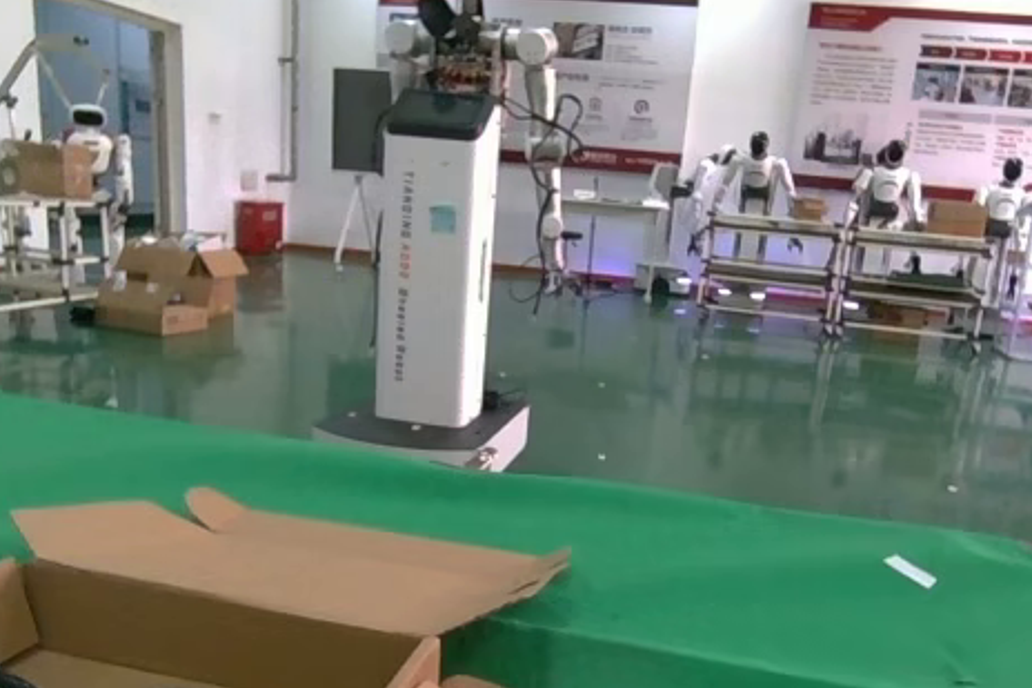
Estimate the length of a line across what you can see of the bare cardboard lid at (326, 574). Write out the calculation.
Real span ≈ 29.8 cm
Edge pixels: (23, 532), (512, 600)
Span in the image = √((512 - 23)² + (600 - 532)²) = 494 px
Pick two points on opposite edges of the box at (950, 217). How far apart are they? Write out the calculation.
Real span ≈ 36.3 cm
Edge pixels: (929, 215), (987, 222)
Span in the image = √((987 - 929)² + (222 - 215)²) = 58 px
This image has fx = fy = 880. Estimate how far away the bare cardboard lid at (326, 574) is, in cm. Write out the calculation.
Distance from the camera = focal length × real span / span in the image = 880 × 29.8 / 494 = 53.1 cm
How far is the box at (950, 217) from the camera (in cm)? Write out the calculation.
Distance from the camera = focal length × real span / span in the image = 880 × 36.3 / 58 = 550.8 cm
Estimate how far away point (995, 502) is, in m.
3.145
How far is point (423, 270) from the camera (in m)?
2.553
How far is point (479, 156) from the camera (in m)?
2.469
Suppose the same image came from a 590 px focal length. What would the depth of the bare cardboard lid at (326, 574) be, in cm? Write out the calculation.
Distance from the camera = focal length × real span / span in the image = 590 × 29.8 / 494 = 35.6 cm
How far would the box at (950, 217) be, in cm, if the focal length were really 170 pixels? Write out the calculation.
Distance from the camera = focal length × real span / span in the image = 170 × 36.3 / 58 = 106.4 cm
